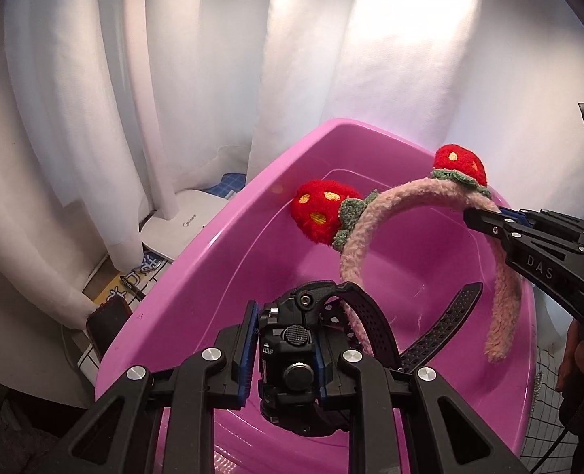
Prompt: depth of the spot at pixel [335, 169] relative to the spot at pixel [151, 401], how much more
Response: 247 mm

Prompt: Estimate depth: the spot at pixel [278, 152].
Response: 349 mm

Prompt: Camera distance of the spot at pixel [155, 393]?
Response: 59 mm

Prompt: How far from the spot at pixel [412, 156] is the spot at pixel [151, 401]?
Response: 314 mm

